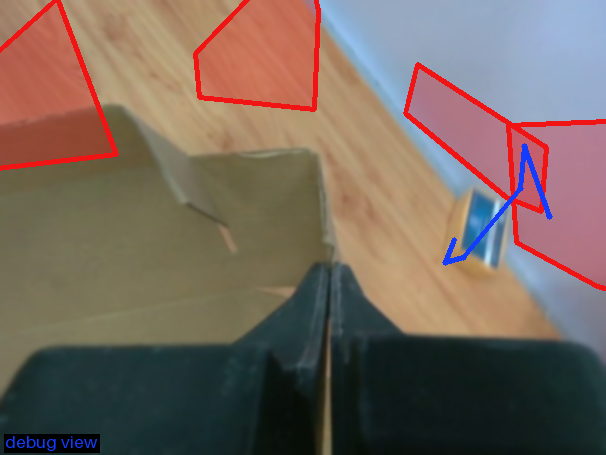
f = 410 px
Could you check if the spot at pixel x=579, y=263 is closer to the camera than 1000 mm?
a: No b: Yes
b
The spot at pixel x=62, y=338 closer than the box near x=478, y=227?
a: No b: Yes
b
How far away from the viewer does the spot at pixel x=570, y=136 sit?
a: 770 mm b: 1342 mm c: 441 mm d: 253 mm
c
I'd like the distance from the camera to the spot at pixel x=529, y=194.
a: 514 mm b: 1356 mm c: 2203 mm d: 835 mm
a
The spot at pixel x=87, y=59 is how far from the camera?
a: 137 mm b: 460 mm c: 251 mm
b
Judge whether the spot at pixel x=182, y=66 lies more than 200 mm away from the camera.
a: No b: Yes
b
